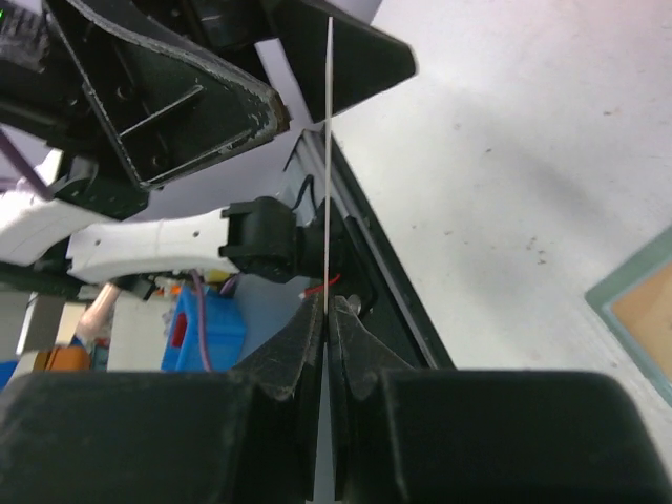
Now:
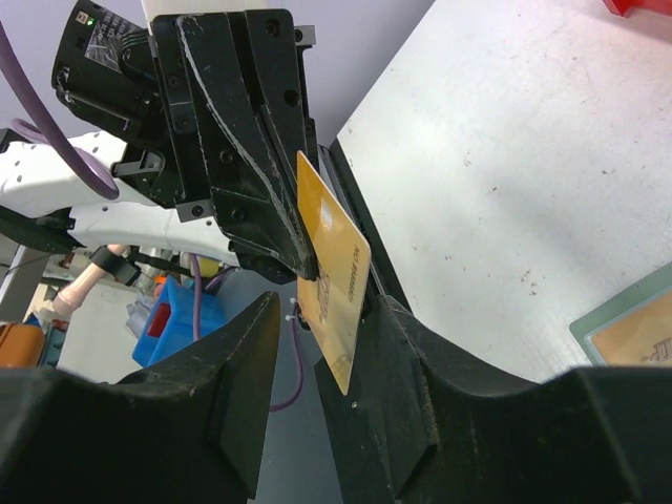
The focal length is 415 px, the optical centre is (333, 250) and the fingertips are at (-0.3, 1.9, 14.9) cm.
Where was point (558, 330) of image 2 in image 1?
[573, 300]
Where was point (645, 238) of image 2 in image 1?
[662, 184]
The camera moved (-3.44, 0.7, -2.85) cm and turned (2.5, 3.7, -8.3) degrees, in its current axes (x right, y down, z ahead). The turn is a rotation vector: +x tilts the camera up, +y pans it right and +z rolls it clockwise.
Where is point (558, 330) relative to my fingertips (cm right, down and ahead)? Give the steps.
Match in image 1: (573, 300)
Lens distortion: small
Without the rotation = (573, 300) rotated by (-2.5, -3.7, 8.3) degrees = (530, 348)
Disparity in x = 530 − 558 = -28 px
Pixels from centre = 530 − 333 = 197 px
Depth = (focal length × move right − pixels from centre × move ahead) ÷ disparity = (415 × (-3.44) − 197 × (-2.85)) ÷ (-28) = (-1427.6 − (-561.45)) ÷ (-28) = -866.15 ÷ (-28) = 30.9 cm
Right of the camera = (x − centre x) × depth ÷ focal length = (558 − 333) × 30.9 ÷ 415 = 16.8 cm
Down from the camera = (y − centre y) × depth ÷ focal length = (330 − 250) × 30.9 ÷ 415 = 6.0 cm
From the fingertips = (right, down, depth) − fingertips = (16.8, 6.0, 30.9) − (-0.3, 1.9, 14.9) = (17.1, 4.1, 16.0) cm
Between the fingers? no
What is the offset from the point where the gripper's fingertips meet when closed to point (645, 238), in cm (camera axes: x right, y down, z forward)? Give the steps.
Match in image 1: (662, 184)
Lens distortion: small
Without the rotation = (662, 184) rotated by (-2.5, -3.7, 8.3) degrees = (624, 249)
Disparity in x = 624 − 645 = -21 px
Pixels from centre = 624 − 333 = 291 px
Depth = (focal length × move right − pixels from centre × move ahead) ÷ disparity = (415 × (-3.44) − 291 × (-2.85)) ÷ (-21) = (-1427.6 − (-829.35)) ÷ (-21) = -598.25 ÷ (-21) = 28.5 cm
Right of the camera ≈ 21.7 cm
Down from the camera ≈ -0.8 cm
From the fingertips = (right, down, depth) − fingertips = (21.7, -0.8, 28.5) − (-0.3, 1.9, 14.9) = (22.0, -2.7, 13.6) cm
Between the fingers? no
